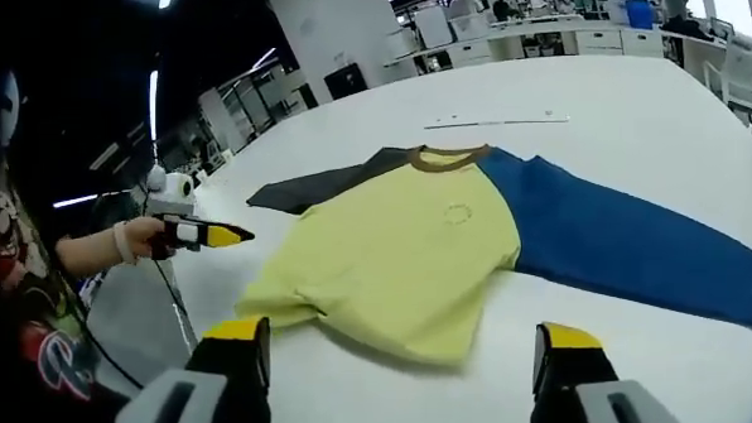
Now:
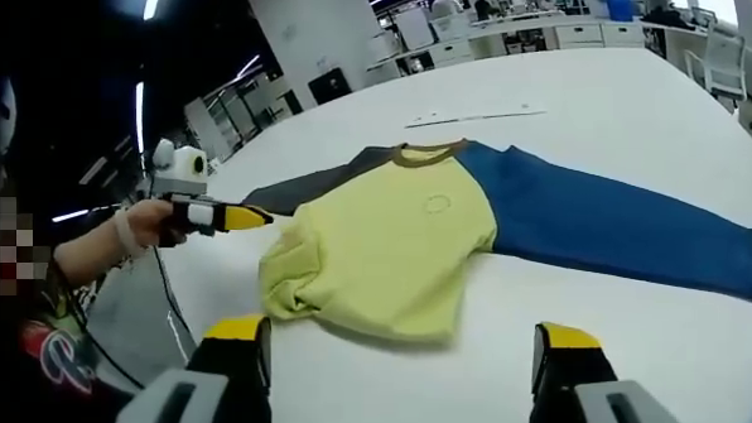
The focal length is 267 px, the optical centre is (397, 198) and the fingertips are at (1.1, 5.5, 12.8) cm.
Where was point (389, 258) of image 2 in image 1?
[404, 269]
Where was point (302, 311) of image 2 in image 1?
[308, 318]
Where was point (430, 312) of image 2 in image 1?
[446, 332]
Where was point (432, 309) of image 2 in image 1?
[448, 329]
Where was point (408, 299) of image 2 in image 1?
[423, 316]
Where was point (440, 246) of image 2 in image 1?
[460, 262]
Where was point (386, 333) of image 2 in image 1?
[398, 351]
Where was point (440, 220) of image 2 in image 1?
[460, 232]
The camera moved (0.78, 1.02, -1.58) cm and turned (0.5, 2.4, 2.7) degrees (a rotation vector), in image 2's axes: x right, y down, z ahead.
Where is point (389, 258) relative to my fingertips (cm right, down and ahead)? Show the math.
In image 1: (404, 269)
Lens distortion: too large to triangulate
Depth by eye: about 25.0 cm
Right of the camera = (x - centre x) * depth / focal length = (389 - 397) * 25.0 / 267 = -0.7 cm
Down from the camera = (y - centre y) * depth / focal length = (258 - 198) * 25.0 / 267 = 5.6 cm
Offset = (right, down, depth) - fingertips = (-0.7, 5.6, 25.0) - (1.1, 5.5, 12.8) = (-1.8, 0.1, 12.2) cm
Would closing now pinch that exact spot? no
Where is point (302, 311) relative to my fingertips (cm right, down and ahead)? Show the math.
In image 1: (308, 318)
Lens distortion: too large to triangulate
Depth by eye: about 24.4 cm
Right of the camera: about -9.8 cm
Down from the camera: about 11.5 cm
Offset = (right, down, depth) - fingertips = (-9.8, 11.5, 24.4) - (1.1, 5.5, 12.8) = (-10.9, 6.0, 11.6) cm
Would closing now pinch that exact spot? no
